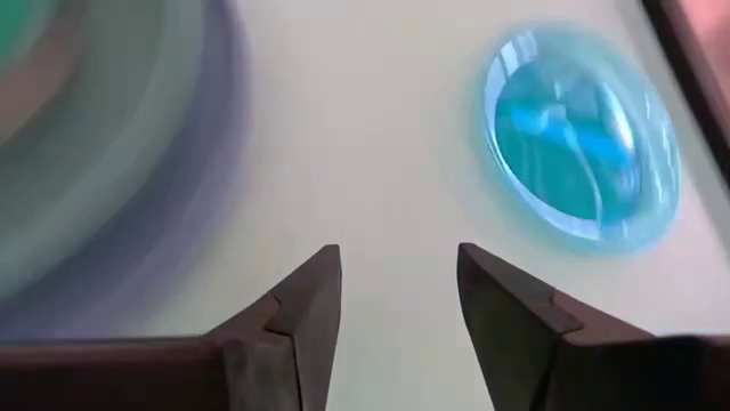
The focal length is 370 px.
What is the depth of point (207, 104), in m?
0.18
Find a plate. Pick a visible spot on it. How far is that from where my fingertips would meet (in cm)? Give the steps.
Where the fingertips would meet: pixel (401, 270), depth ≈ 10.9 cm
Plate: pixel (80, 159), depth ≈ 15.5 cm
Forward = object depth − fingertip depth = 15.5 − 10.9 = 4.6 cm
Right of the fingertips ≈ -13.1 cm
Down from the fingertips ≈ -3.9 cm
Straight-line distance = √(forward² + right² + down²) = √(4.6² + (-13.1)² + (-3.9)²) = 14.4 cm
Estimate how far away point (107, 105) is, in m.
0.17
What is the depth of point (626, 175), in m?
0.27
